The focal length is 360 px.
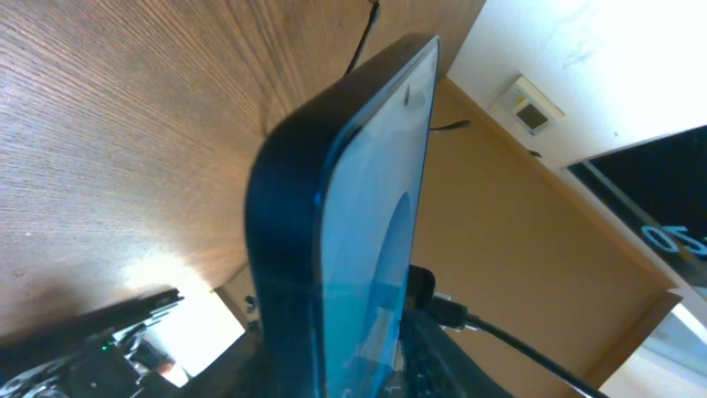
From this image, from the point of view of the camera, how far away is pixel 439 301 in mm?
220

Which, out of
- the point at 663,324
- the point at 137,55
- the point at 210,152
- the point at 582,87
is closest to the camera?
the point at 137,55

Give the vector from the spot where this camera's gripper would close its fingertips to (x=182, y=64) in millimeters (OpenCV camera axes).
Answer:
(-99, -113, 113)

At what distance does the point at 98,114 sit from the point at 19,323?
232mm

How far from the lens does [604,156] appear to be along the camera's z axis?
0.711 meters

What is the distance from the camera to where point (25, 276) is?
0.251 metres

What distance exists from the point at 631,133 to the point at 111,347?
827mm

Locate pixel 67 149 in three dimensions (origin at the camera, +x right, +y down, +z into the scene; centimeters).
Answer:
(-15.5, -2.7, 19.2)

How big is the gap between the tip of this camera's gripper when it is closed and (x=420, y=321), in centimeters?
2.0

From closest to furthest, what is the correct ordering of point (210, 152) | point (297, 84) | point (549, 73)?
point (210, 152) → point (297, 84) → point (549, 73)

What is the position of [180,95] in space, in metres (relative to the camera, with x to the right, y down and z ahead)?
(-0.111, -0.067, 0.228)

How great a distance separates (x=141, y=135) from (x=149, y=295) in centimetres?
36.1

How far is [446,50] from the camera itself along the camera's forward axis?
0.714m

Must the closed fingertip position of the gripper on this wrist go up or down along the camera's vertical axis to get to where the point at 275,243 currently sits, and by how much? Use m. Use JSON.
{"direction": "up", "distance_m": 0.028}

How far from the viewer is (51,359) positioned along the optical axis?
33.9 centimetres

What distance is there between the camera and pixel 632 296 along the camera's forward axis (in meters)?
0.844

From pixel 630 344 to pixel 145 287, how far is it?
99.1cm

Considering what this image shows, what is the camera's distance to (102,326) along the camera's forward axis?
0.412 m

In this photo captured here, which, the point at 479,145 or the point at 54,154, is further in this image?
the point at 479,145

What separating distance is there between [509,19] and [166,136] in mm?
625

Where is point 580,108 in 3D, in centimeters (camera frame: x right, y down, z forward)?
(42.0, -16.9, 66.0)

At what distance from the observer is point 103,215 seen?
0.867ft

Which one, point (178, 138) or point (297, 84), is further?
point (297, 84)

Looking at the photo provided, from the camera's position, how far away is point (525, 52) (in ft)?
2.186

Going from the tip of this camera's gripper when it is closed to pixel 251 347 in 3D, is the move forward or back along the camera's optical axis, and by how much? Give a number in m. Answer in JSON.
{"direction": "back", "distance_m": 0.022}

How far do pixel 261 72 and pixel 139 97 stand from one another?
3.90 inches

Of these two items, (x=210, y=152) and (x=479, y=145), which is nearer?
(x=210, y=152)
